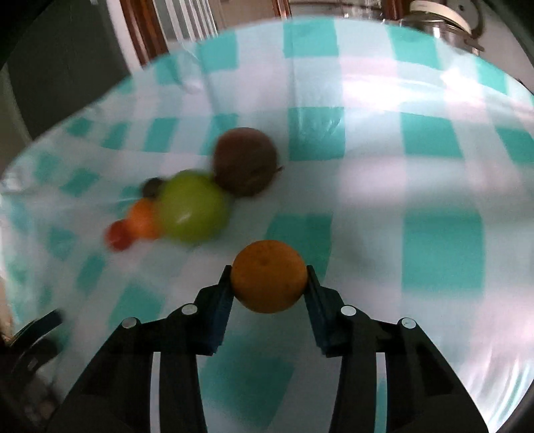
From the viewpoint of this photo, the dark fruit seen at [245, 158] is 16.3 centimetres away.
From the viewpoint of this photo, the green tomato seen at [193, 211] is 14.6 centimetres away.
From the viewpoint of this photo, the orange seen at [269, 274] is 9.5 centimetres away.
